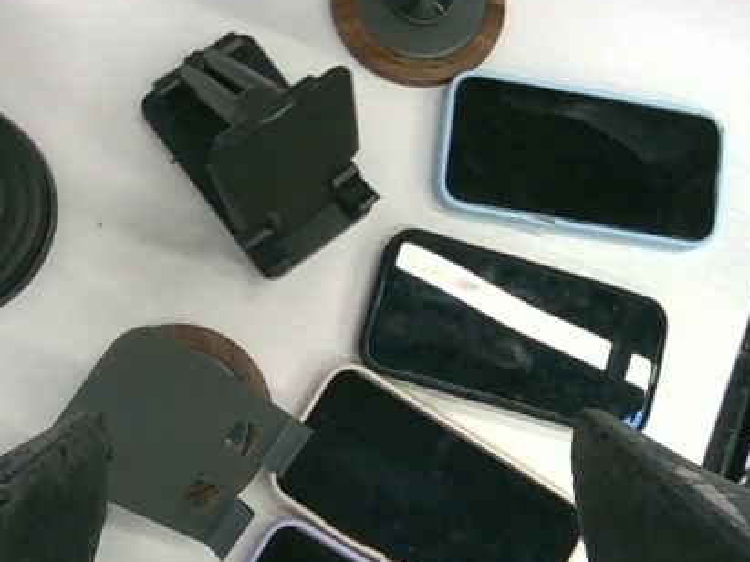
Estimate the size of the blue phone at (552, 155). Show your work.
Actual size ≈ 15.0 cm
Edge pixels: (442, 138), (719, 183)
Size in pixels = sqrt((719 - 442)^2 + (183 - 138)^2) = 281 px
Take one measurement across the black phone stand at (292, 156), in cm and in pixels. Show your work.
Actual size ≈ 10.7 cm
Edge pixels: (211, 46), (345, 228)
Size in pixels = sqrt((345 - 211)^2 + (228 - 46)^2) = 226 px
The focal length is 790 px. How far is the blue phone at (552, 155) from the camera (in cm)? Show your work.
Distance = focal length * actual size / size in pixels = 790 * 15.0 / 281 = 42.2 cm
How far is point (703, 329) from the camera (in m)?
0.41
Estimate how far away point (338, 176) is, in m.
0.38
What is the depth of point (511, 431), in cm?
39.9
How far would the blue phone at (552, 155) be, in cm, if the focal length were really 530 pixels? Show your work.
Distance = focal length * actual size / size in pixels = 530 * 15.0 / 281 = 28.3 cm
